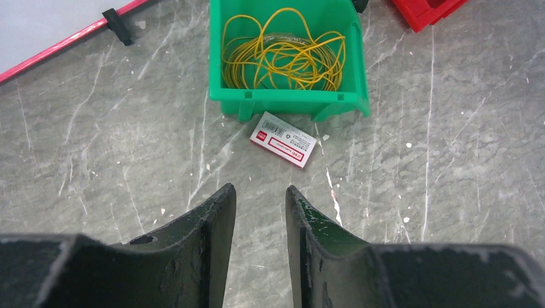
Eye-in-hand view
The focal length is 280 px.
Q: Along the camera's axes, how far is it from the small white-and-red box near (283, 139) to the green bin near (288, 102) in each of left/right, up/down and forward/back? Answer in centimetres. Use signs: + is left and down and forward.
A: (-0.5, -3.6, -3.2)
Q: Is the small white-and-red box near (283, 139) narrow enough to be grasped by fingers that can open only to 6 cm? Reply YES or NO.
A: YES
